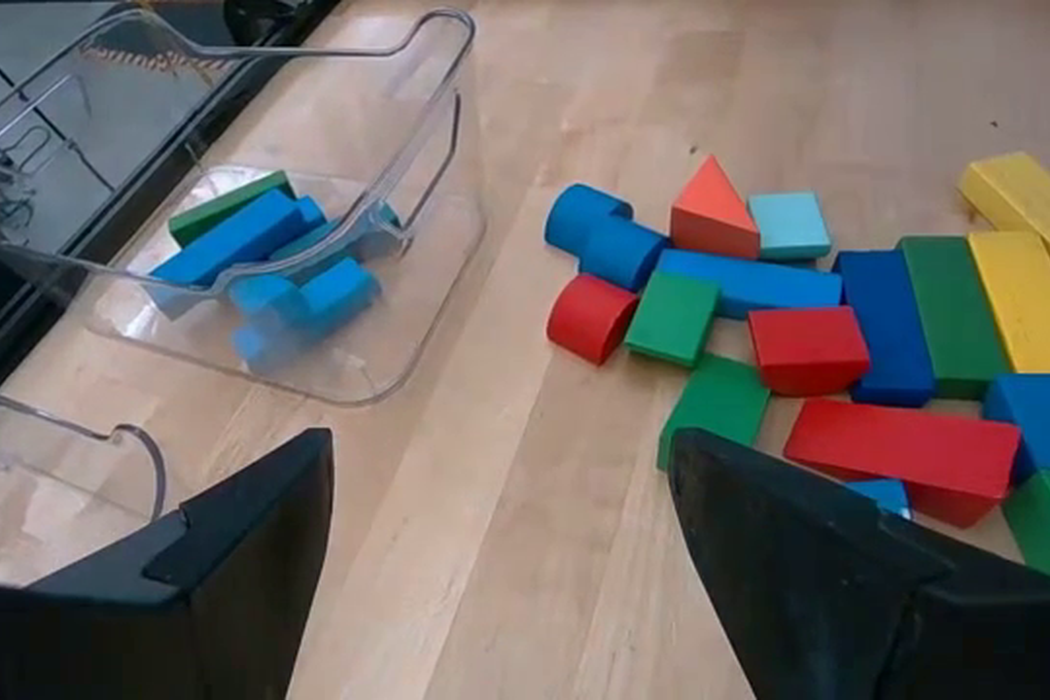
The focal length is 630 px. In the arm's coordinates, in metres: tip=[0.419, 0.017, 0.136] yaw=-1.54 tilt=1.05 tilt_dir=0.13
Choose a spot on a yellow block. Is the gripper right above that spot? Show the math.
Yellow block: pixel (1010, 255)
Where the gripper would land: (539, 664)
Gap right in the picture ≈ 0.203 m
Gap up in the picture ≈ 0.136 m
Picture right, in the arm's axes = (cos(yaw), sin(yaw)) = (cos(-1.54), sin(-1.54)) = (0.031, -1.000)
Picture up, in the arm's axes = (-sin(yaw), cos(yaw)) = (1.000, 0.031)
Move = gap right × picture right + gap up × picture up = 0.203 × (0.031, -1.000) + 0.136 × (1.000, 0.031) = (0.142, -0.199) m
New position = tip + move = (0.419, 0.017) + (0.142, -0.199) = (0.561, -0.182) m
Length of the move = √(0.142² + (-0.199)²) = 0.244 m
Lined up (within 0.02 m)? 0.244 ≥ 0.02, so no
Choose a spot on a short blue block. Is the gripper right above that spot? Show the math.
Short blue block: pixel (586, 205)
Where the gripper would land: (539, 664)
Gap right in the picture ≈ 0.044 m
Gap up in the picture ≈ 0.201 m
Picture right, in the arm's axes = (cos(yaw), sin(yaw)) = (cos(-1.54), sin(-1.54)) = (0.031, -1.000)
Picture up, in the arm's axes = (-sin(yaw), cos(yaw)) = (1.000, 0.031)
Move = gap right × picture right + gap up × picture up = 0.044 × (0.031, -1.000) + 0.201 × (1.000, 0.031) = (0.202, -0.038) m
New position = tip + move = (0.419, 0.017) + (0.202, -0.038) = (0.621, -0.021) m
Length of the move = √(0.202² + (-0.038)²) = 0.206 m
Lined up (within 0.02 m)? 0.206 ≥ 0.02, so no
